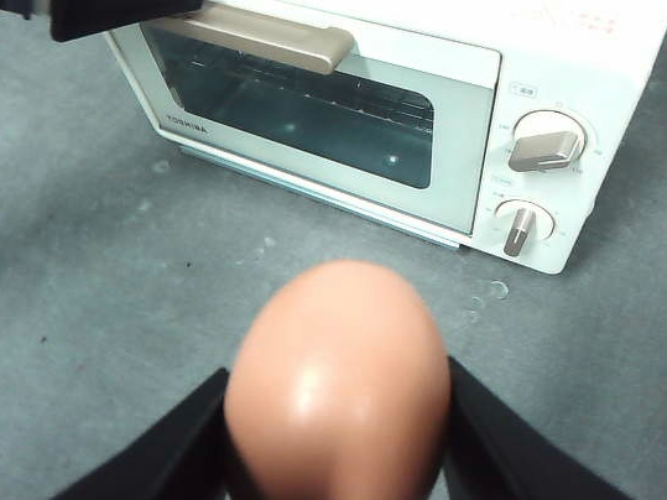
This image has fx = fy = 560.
Give an estimate of the distance between the reddish-brown egg at (338, 395) and the oven at (569, 99). Answer in millimeters.
Estimated: 234 mm.
Report the point-to-point distance between the spot at (88, 74) and the spot at (26, 191). Answer in millimeters.
Approximately 160 mm.
what depth is the reddish-brown egg at (338, 395) at
Answer in millimeters.
I'd say 87 mm.
